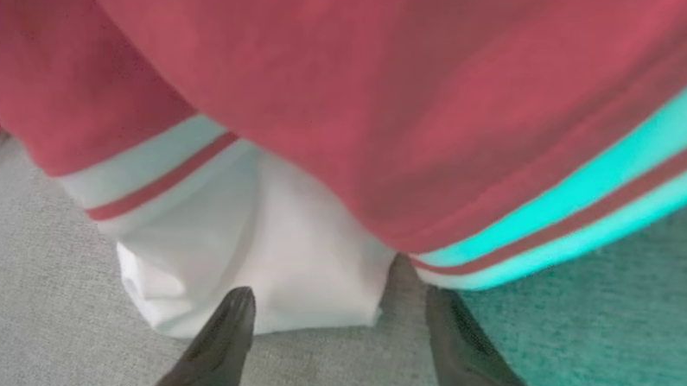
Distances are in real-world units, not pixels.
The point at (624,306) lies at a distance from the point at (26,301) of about 24.4 centimeters.
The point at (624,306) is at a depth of 8.5 centimeters.
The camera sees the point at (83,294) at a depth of 17.6 centimeters.
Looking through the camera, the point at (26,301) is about 19.8 centimeters away.
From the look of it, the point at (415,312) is 10.3 centimeters from the camera.
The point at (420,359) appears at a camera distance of 9.7 centimeters.
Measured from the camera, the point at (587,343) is 8.4 centimeters away.
